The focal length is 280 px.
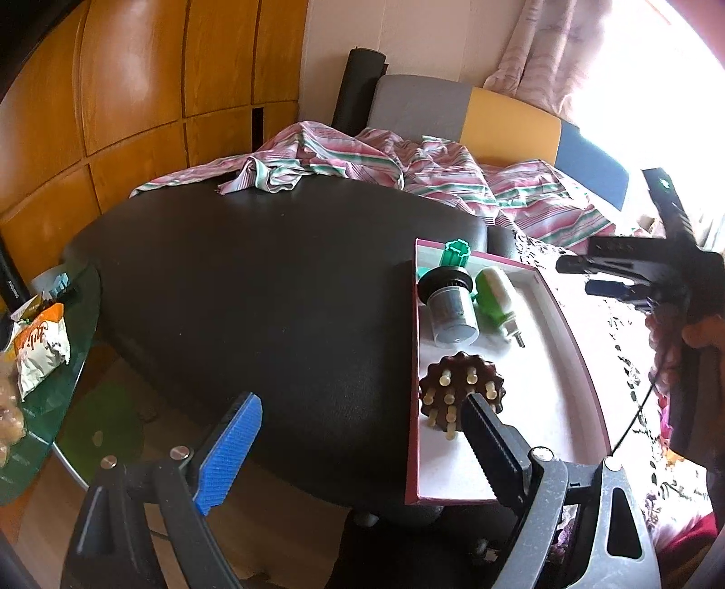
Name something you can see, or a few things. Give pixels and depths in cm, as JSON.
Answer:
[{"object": "dark-lidded jar", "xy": [451, 304], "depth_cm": 24.3}, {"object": "pink-edged white box", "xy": [548, 295], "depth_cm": 30.3}, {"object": "striped cloth", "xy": [363, 159], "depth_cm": 64.3}]

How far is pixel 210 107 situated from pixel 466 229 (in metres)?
1.00

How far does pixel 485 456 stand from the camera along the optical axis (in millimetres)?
83

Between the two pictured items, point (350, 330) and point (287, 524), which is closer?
point (350, 330)

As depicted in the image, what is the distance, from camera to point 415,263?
1.014ft

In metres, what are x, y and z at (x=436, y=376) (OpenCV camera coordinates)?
(0.053, 0.041, 0.185)

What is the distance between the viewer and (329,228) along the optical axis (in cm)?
41.3

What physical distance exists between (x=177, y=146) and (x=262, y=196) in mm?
587

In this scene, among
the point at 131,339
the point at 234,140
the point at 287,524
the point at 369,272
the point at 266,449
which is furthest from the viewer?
the point at 234,140

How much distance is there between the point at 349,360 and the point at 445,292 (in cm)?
10.7

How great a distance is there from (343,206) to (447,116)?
0.74 meters

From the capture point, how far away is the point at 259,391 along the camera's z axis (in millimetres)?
215

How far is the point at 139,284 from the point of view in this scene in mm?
288

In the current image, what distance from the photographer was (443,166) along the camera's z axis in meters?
0.70

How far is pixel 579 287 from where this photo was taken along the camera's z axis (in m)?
0.39

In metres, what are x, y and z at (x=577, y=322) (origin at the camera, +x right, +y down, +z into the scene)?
(0.322, 0.009, 0.319)

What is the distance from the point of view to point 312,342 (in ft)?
0.84

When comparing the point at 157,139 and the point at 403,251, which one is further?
the point at 157,139
